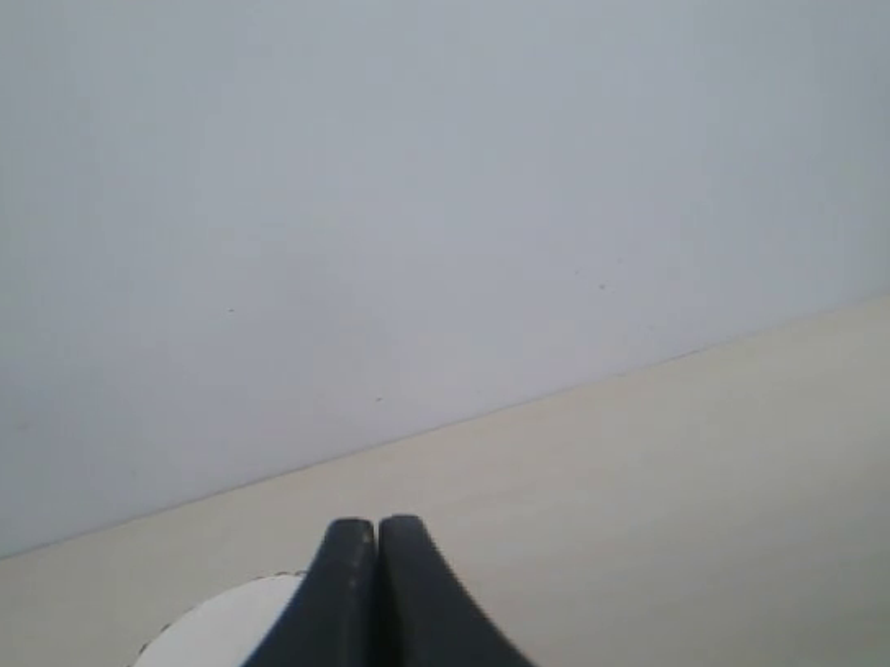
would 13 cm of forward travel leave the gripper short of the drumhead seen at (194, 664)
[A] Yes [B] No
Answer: A
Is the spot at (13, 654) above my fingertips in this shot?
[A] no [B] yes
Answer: A
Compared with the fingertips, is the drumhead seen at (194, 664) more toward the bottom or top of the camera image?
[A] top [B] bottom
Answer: B
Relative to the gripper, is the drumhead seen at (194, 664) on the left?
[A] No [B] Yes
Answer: B
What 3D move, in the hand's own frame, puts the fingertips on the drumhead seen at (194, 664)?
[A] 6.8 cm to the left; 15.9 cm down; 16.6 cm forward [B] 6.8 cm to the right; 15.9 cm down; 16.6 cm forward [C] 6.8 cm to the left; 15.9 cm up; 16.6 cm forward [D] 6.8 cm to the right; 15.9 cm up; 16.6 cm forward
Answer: A
